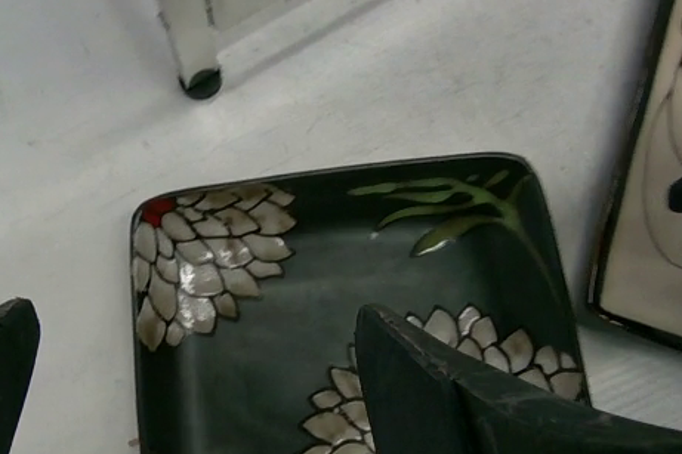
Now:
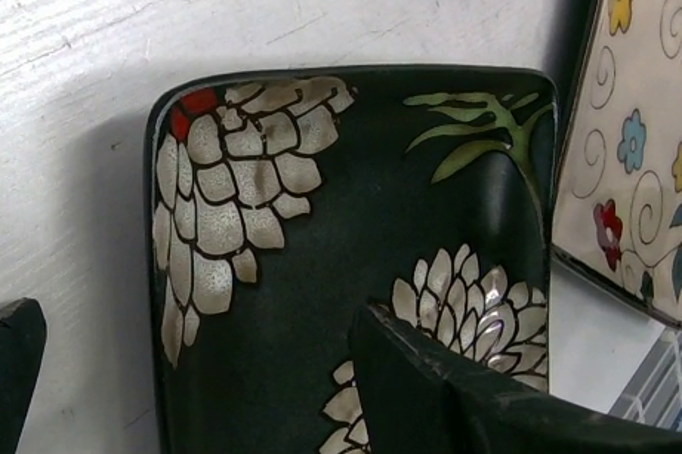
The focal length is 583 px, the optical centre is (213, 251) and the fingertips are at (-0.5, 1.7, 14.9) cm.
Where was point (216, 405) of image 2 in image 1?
[198, 392]
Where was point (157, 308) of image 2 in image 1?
[134, 312]
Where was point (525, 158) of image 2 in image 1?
[520, 227]
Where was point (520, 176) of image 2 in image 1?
[520, 244]
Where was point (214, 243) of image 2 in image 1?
[196, 288]
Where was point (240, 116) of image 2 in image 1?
[197, 212]
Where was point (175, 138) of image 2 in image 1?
[151, 224]
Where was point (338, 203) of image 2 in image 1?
[311, 267]
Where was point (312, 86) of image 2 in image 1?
[245, 190]
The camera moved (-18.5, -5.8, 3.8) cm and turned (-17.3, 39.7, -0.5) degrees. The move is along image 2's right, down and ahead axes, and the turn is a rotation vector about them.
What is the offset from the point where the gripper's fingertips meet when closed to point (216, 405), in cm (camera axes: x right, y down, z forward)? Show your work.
Match in image 1: (198, 392)
Lens distortion: small
With the camera's turn undone = (198, 392) rotated by (17.3, -39.7, 0.5) degrees = (-292, 219)
Shift in x = -292 − 216 = -508 px
Pixels from centre = -292 − 213 = -505 px
Depth = (focal length × move right − pixels from centre × move ahead) / shift = (583 × (-18.5) − (-505) × 3.8) / (-508) = (-10785.5 − (-1919)) / (-508) = -8866.5 / (-508) = 17.5 cm
Right of the camera = (x − centre x) × depth / focal length = (216 − 213) × 17.5 / 583 = 0.1 cm
Down from the camera = (y − centre y) × depth / focal length = (405 − 251) × 17.5 / 583 = 4.6 cm
Offset = (right, down, depth) − fingertips = (0.1, 4.6, 17.5) − (-0.5, 1.7, 14.9) = (0.6, 2.9, 2.6) cm
Would closing now pinch that exact spot? no
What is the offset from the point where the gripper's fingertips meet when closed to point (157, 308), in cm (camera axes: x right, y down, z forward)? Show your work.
Match in image 1: (134, 312)
Lens distortion: small
With the camera's turn undone = (134, 312) rotated by (17.3, -39.7, 0.5) degrees = (-433, 108)
Shift in x = -433 − 157 = -590 px
Pixels from centre = -433 − 213 = -646 px
Depth = (focal length × move right − pixels from centre × move ahead) / shift = (583 × (-18.5) − (-646) × 3.8) / (-590) = (-10785.5 − (-2454.8)) / (-590) = -8330.7 / (-590) = 14.1 cm
Right of the camera = (x − centre x) × depth / focal length = (157 − 213) × 14.1 / 583 = -1.4 cm
Down from the camera = (y − centre y) × depth / focal length = (308 − 251) × 14.1 / 583 = 1.4 cm
Offset = (right, down, depth) − fingertips = (-1.4, 1.4, 14.1) − (-0.5, 1.7, 14.9) = (-0.9, -0.3, -0.8) cm
Would closing now pinch that exact spot? yes
